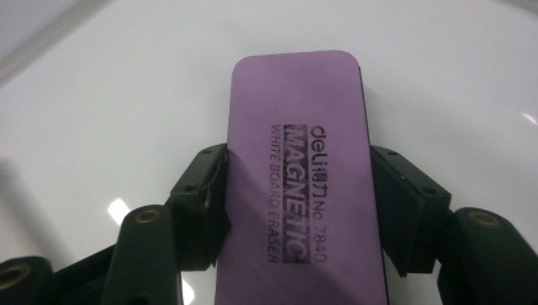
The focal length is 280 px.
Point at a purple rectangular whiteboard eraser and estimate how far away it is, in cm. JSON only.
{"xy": [300, 258], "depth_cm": 7.6}
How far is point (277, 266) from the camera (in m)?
0.076
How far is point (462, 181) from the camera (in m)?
0.113
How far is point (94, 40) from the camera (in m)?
0.168
